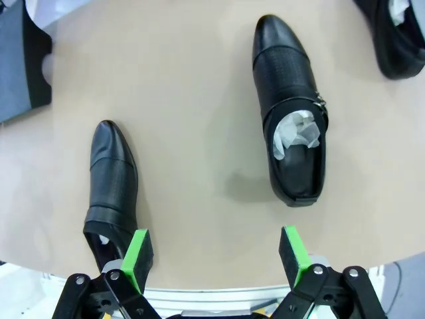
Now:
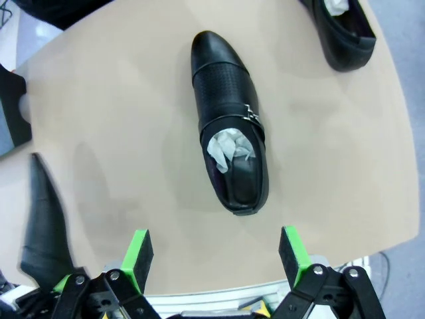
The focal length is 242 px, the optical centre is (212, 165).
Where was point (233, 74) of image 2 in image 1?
[299, 60]
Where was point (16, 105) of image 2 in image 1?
[39, 64]
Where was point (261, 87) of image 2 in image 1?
[318, 80]
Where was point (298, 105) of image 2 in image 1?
[351, 103]
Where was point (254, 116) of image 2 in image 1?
[323, 104]
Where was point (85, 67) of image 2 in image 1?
[126, 32]
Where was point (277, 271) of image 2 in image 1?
hidden
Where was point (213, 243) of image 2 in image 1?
[248, 237]
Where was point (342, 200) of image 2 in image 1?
[380, 203]
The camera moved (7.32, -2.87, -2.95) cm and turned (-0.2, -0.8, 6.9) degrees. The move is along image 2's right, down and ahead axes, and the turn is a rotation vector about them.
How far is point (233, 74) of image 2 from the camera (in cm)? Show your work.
Match in image 1: (299, 60)
Lens distortion: too large to triangulate
Depth by eye ≈ 31.2 cm
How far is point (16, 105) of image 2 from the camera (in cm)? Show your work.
Match in image 1: (39, 64)
Lens distortion: too large to triangulate
Depth by eye ≈ 40.9 cm
